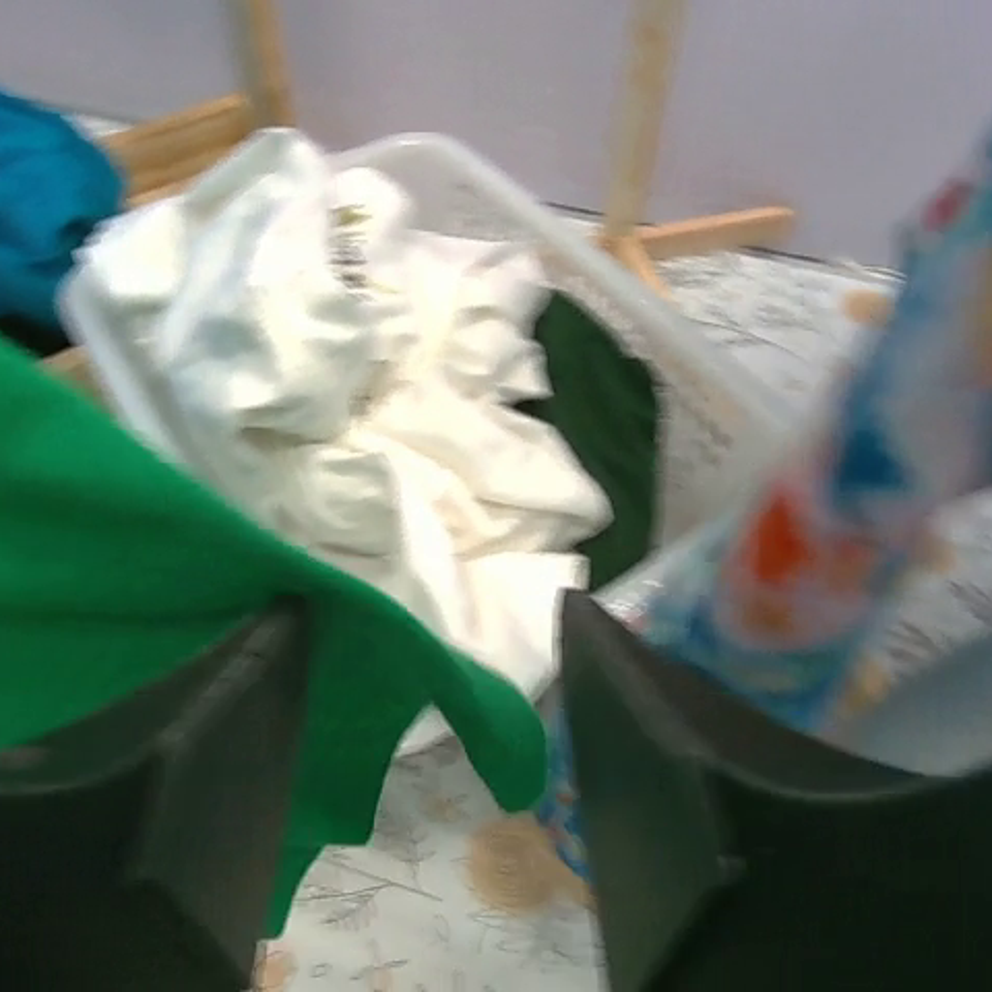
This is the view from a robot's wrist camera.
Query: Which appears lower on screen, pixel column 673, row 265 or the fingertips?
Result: The fingertips.
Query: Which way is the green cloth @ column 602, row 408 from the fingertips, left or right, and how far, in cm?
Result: Right: 8.4 cm.
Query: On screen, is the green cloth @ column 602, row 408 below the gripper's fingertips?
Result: No.
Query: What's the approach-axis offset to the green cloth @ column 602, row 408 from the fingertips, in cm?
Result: ~22.9 cm.
